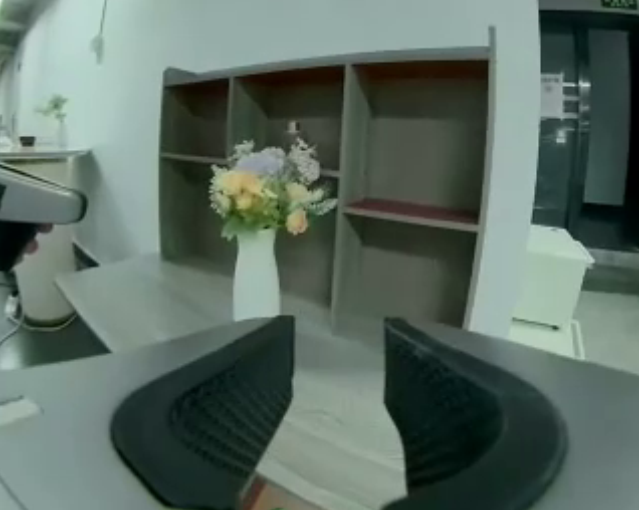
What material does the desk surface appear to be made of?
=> Wood or a wood-effect laminate.
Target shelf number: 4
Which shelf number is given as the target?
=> The target shelf number is 4.
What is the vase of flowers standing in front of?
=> The vase is standing in front of a shelving unit with several open compartments.
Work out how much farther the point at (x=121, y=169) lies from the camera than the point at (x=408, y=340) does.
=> roughly 1131 mm
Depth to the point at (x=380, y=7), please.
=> roughly 507 mm
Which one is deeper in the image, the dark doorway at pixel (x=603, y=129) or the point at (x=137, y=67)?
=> the dark doorway at pixel (x=603, y=129)
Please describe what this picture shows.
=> The picture shows two black gripper jaws in front of a desk with a shelving unit and a vase of flowers, in a room with pale walls.
